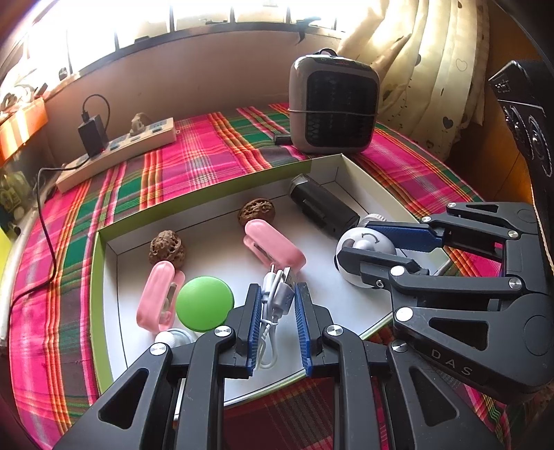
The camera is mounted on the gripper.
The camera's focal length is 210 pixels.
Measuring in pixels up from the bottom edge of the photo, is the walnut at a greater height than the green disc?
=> yes
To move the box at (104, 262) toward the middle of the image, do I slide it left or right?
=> right
